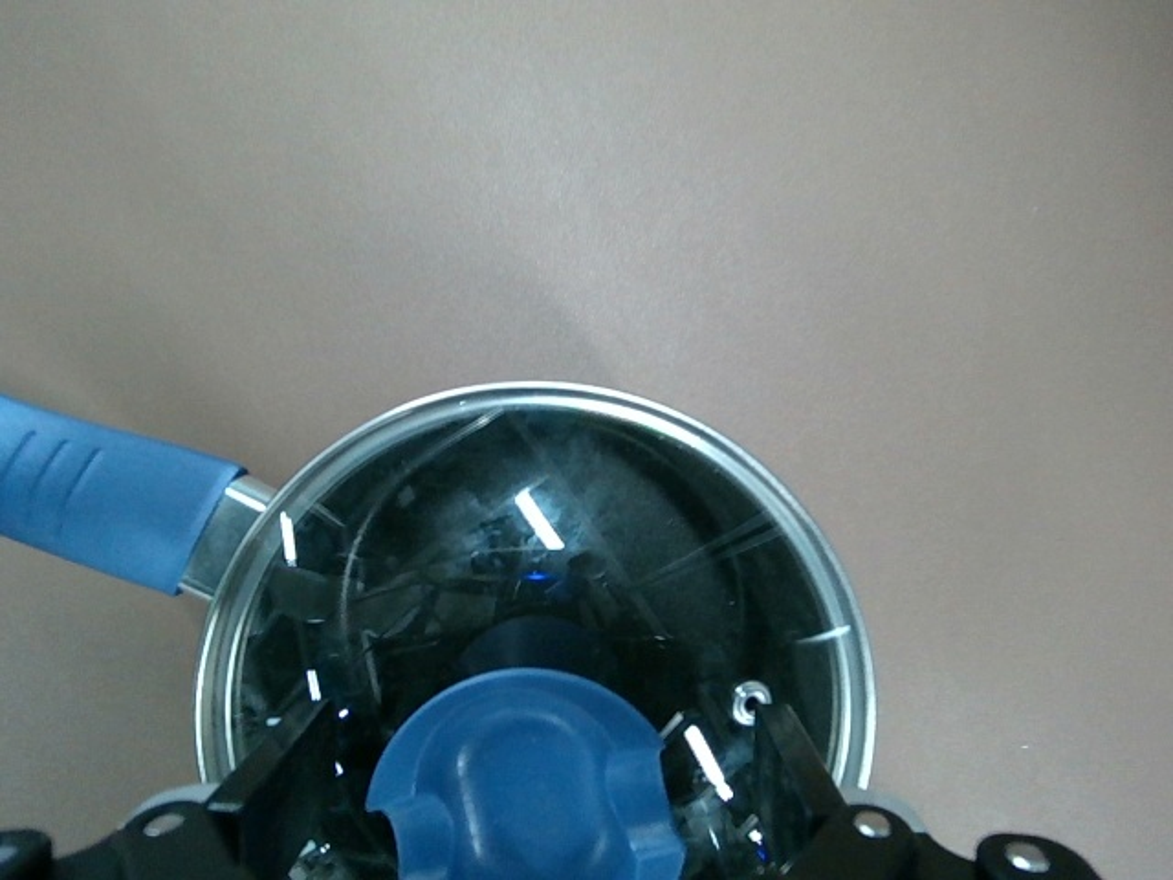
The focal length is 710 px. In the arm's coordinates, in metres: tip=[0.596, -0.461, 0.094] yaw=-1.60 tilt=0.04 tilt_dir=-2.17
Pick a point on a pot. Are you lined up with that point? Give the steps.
Pot: pixel (576, 532)
Spot straight below the gripper: (547, 716)
Error right in the image ≈ 0.008 m
Error up in the image ≈ 0.033 m
Image right, in the arm's axes = (cos(yaw), sin(yaw)) = (cos(-1.60), sin(-1.60)) = (-0.029, -1.000)
Image up, in the arm's axes = (-sin(yaw), cos(yaw)) = (1.000, -0.029)
Move = error right × image right + error up × image up = 0.008 × (-0.029, -1.000) + 0.033 × (1.000, -0.029) = (0.033, -0.009) m
New position = tip + move = (0.596, -0.461) + (0.033, -0.009) = (0.629, -0.470) m
Length of the move = √(0.033² + (-0.009)²) = 0.034 m
Lined up (within 0.02 m)? 0.034 ≥ 0.02, so no
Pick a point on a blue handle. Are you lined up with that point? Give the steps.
Blue handle: pixel (116, 503)
Spot straight below the gripper: (547, 716)
Error right in the image ≈ -0.107 m
Error up in the image ≈ 0.050 m
Image right, in the arm's axes = (cos(yaw), sin(yaw)) = (cos(-1.60), sin(-1.60)) = (-0.029, -1.000)
Image up, in the arm's axes = (-sin(yaw), cos(yaw)) = (1.000, -0.029)
Move = error right × image right + error up × image up = -0.107 × (-0.029, -1.000) + 0.050 × (1.000, -0.029) = (0.053, 0.106) m
New position = tip + move = (0.596, -0.461) + (0.053, 0.106) = (0.649, -0.355) m
Length of the move = √(0.053² + 0.106²) = 0.119 m
Lined up (within 0.02 m)? 0.119 ≥ 0.02, so no
